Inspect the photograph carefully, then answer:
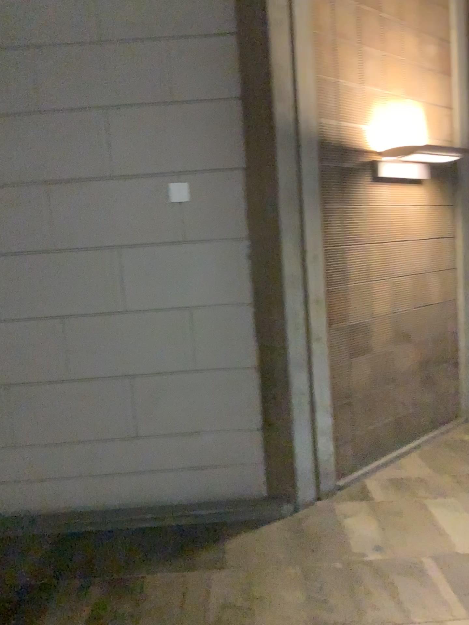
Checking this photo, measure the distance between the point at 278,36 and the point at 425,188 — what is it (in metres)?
1.75

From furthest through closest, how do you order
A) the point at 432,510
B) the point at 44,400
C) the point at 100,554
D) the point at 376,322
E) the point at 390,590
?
1. the point at 376,322
2. the point at 44,400
3. the point at 432,510
4. the point at 100,554
5. the point at 390,590

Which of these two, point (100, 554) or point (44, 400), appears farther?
point (44, 400)

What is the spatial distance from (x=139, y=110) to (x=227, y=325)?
137 cm

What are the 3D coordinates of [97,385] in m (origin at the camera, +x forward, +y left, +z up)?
(3.22, 0.84, -0.50)

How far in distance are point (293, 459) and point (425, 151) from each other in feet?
7.73

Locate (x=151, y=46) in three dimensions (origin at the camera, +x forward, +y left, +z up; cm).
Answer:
(301, 48, 150)

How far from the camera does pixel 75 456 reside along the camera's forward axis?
3.27 m

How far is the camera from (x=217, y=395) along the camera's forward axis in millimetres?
3234

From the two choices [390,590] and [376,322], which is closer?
[390,590]

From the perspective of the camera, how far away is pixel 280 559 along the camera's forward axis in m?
2.62

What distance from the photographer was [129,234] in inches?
123

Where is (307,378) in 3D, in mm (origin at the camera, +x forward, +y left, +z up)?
(3172, -454, -445)

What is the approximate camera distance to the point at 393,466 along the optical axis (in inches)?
143

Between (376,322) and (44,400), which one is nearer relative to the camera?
(44,400)

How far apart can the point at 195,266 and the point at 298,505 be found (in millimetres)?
1570

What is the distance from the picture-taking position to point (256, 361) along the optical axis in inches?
126

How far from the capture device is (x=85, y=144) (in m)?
3.07

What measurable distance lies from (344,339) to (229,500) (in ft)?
4.13

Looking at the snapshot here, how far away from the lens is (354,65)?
3.39 metres

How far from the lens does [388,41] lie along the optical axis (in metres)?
3.63

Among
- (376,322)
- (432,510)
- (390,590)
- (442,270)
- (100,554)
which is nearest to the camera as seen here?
(390,590)

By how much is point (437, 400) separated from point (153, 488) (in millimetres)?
2435
